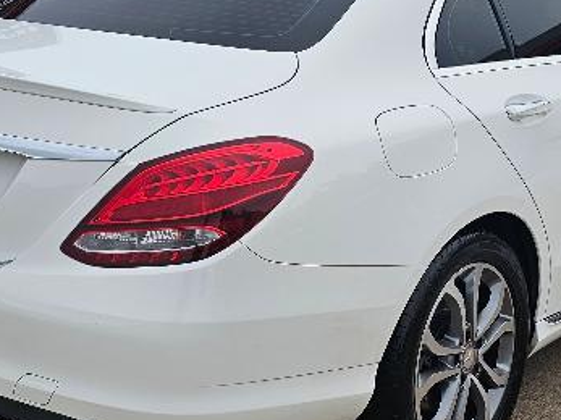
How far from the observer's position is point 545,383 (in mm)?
3902

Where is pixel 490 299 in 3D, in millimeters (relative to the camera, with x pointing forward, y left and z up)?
(3211, -593, -251)

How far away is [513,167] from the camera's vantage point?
3171 millimetres

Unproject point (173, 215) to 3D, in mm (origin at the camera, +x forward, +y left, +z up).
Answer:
(2436, 225, -11)

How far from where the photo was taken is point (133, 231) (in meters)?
2.44

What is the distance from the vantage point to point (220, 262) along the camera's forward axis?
8.02ft

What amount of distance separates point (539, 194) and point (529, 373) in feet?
3.09

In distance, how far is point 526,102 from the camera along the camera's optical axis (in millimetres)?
3282

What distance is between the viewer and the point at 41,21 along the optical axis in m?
3.30

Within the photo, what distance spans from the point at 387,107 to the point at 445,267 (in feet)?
1.45

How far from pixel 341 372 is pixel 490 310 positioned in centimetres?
67

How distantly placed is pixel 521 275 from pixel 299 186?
998 millimetres

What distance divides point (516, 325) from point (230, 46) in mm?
1189

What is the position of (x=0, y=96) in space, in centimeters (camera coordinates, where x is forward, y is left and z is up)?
(270, 65, 27)

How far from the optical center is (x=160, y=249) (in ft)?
8.00

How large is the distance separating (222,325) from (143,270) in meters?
0.21

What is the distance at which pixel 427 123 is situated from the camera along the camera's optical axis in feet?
9.57

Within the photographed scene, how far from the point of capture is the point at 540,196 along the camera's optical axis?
10.8 feet
